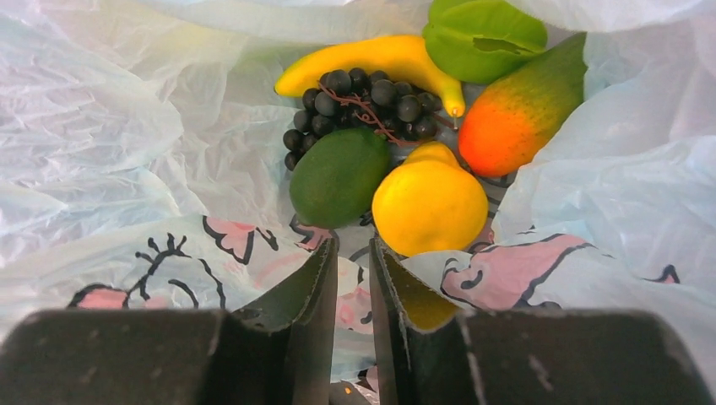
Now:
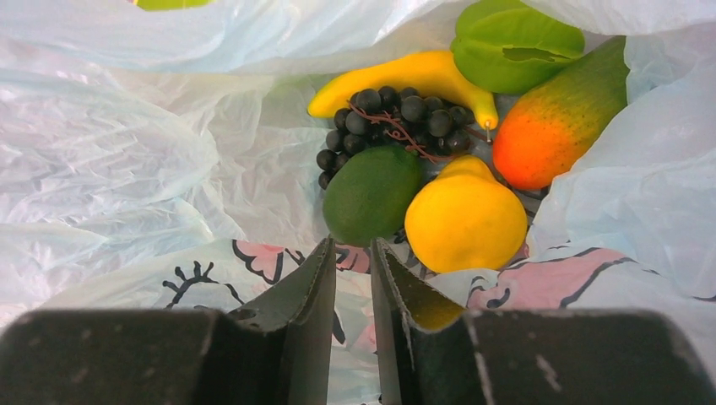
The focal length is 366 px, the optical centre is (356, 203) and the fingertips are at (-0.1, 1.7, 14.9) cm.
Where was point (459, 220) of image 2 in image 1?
[425, 205]
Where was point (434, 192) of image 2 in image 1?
[402, 177]
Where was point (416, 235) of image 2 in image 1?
[383, 219]
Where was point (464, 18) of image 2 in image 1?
[437, 4]
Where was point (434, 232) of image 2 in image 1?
[401, 216]
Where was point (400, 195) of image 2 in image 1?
[368, 178]
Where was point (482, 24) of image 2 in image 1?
[455, 11]
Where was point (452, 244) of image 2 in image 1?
[418, 227]
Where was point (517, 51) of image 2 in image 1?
[486, 41]
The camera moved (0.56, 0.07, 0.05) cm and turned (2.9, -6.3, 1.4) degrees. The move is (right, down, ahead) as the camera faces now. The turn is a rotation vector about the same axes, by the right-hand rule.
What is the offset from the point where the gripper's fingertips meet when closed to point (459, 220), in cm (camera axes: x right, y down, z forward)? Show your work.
Same point in image 1: (425, 205)
Lens distortion: small
Without the rotation = (425, 205) rotated by (-2.9, 6.3, -1.4) degrees = (468, 222)
Parallax in x = 468 − 459 = 9 px, too small to triangulate
Depth by eye ≈ 21.9 cm
Right of the camera = (x − centre x) × depth / focal length = (459 − 356) × 21.9 / 366 = 6.2 cm
Down from the camera = (y − centre y) × depth / focal length = (220 − 203) × 21.9 / 366 = 1.0 cm
Offset = (right, down, depth) − fingertips = (6.2, 1.0, 21.9) − (-0.1, 1.7, 14.9) = (6.3, -0.7, 7.0) cm
Between the fingers? no
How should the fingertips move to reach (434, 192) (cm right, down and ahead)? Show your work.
Same point in image 1: (402, 177)
Lens distortion: small
Without the rotation = (402, 177) rotated by (-2.9, 6.3, -1.4) degrees = (443, 194)
Parallax in x = 443 − 434 = 9 px, too small to triangulate
Depth by eye ≈ 22.9 cm
Right of the camera = (x − centre x) × depth / focal length = (434 − 356) × 22.9 / 366 = 4.9 cm
Down from the camera = (y − centre y) × depth / focal length = (192 − 203) × 22.9 / 366 = -0.7 cm
Offset = (right, down, depth) − fingertips = (4.9, -0.7, 22.9) − (-0.1, 1.7, 14.9) = (5.0, -2.4, 8.0) cm
Between the fingers? no
